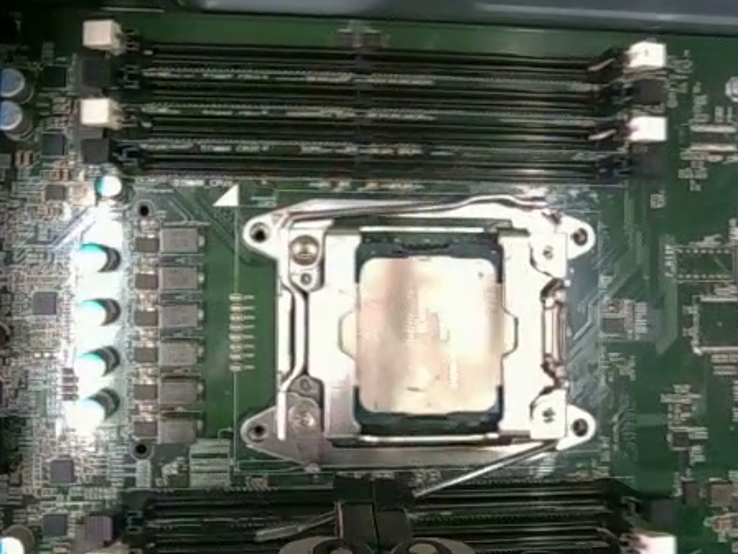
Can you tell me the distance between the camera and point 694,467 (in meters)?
0.206

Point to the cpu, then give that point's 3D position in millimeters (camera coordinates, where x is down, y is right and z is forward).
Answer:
[430,333], at (16, 17, 185)

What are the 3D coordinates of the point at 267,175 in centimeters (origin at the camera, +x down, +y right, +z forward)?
(-2.9, -2.9, 18.5)

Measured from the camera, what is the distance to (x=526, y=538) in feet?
0.623

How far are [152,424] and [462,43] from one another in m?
0.141

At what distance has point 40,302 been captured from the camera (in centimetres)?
17.6

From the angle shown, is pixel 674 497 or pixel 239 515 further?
pixel 674 497

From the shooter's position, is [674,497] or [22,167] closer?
[22,167]

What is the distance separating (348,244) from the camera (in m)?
0.183

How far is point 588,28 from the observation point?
198 mm

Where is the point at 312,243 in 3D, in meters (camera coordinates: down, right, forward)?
(-0.010, -0.016, 0.182)

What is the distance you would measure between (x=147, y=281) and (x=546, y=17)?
139mm

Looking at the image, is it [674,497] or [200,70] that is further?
[674,497]

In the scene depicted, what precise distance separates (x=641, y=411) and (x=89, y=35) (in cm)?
19.0

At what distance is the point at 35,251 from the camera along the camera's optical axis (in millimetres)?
176

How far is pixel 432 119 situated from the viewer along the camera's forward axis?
0.191 m

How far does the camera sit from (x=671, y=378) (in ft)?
0.671

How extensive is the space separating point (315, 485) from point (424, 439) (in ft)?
0.110
